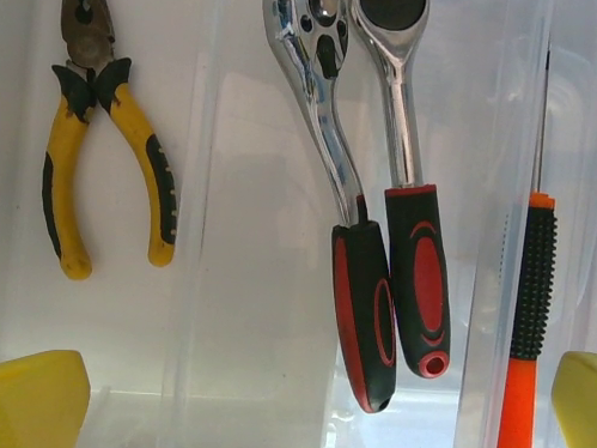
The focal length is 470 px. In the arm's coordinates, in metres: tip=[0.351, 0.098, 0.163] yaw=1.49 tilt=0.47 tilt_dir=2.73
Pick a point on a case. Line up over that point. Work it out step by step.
Case: pixel (241, 279)
Spot straight below the gripper: (273, 266)
Error right in the picture ≈ -0.016 m
Error up in the picture ≈ -0.006 m
Picture right, in the arm's axes = (cos(yaw), sin(yaw)) = (cos(1.49), sin(1.49)) = (0.081, 0.997)
Picture up, in the arm's axes = (-sin(yaw), cos(yaw)) = (-0.997, 0.081)
Move = error right × picture right + error up × picture up = -0.016 × (0.081, 0.997) + (-0.006) × (-0.997, 0.081) = (0.005, -0.016) m
Target = tip + move = (0.351, 0.098) + (0.005, -0.016) = (0.356, 0.082) m
Length of the move = √(0.005² + (-0.016)²) = 0.017 m
Lined up before the move (within 0.02 m)? 0.017 < 0.02, so yes
